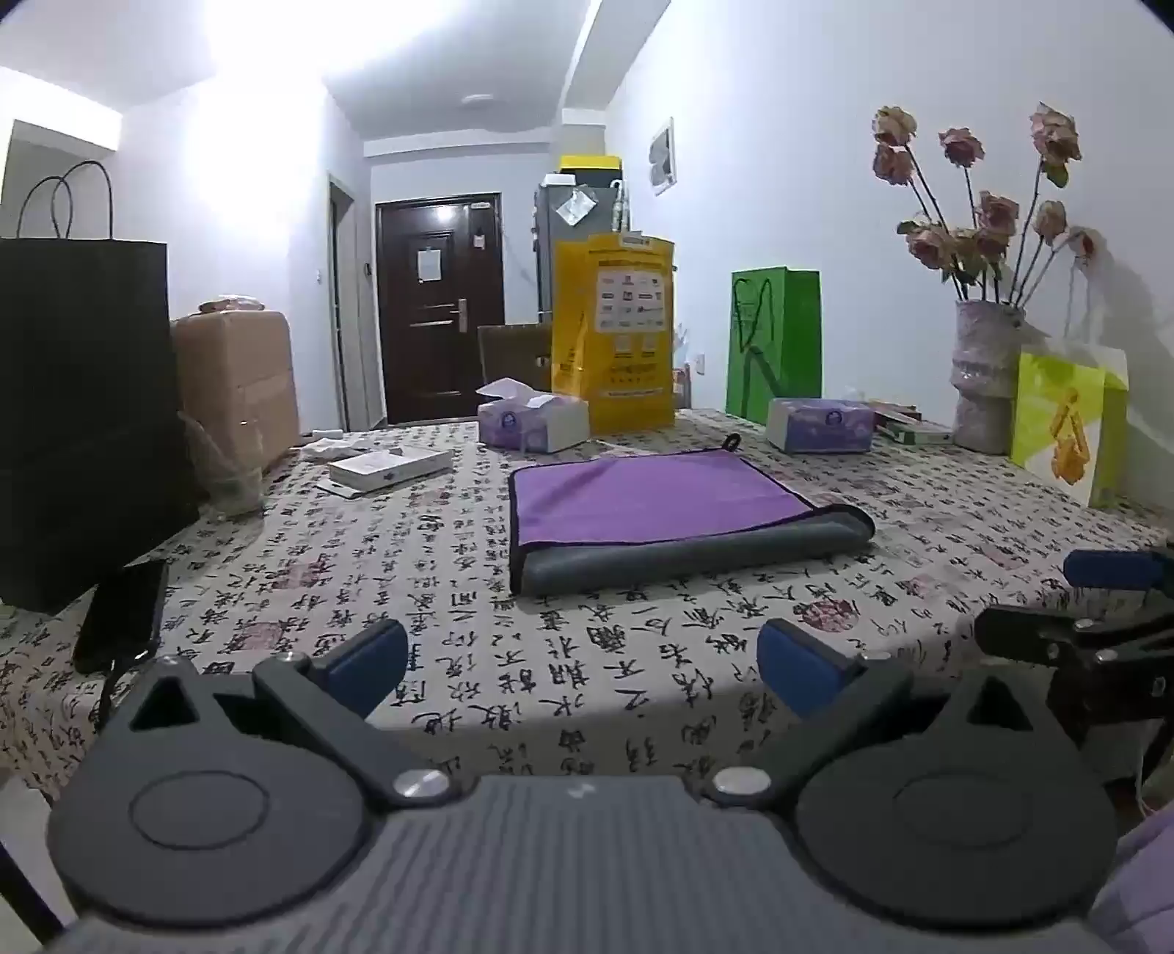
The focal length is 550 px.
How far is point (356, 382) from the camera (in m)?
4.105
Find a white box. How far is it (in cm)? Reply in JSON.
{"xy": [381, 468], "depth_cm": 60.1}
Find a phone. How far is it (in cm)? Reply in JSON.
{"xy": [124, 617], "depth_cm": 28.8}
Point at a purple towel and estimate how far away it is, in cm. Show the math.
Pixel: (654, 498)
Endpoints: (515, 508), (785, 488)
Size in the image = sqrt((785 - 515)^2 + (508 - 488)^2) = 271 px
Real size: about 27.7 cm
Depth = focal length * real size / size in the image = 550 * 27.7 / 271 = 56.2 cm
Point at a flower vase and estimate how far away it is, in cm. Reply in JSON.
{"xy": [984, 376], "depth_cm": 65.4}
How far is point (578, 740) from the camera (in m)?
0.250
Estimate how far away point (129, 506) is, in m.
0.395
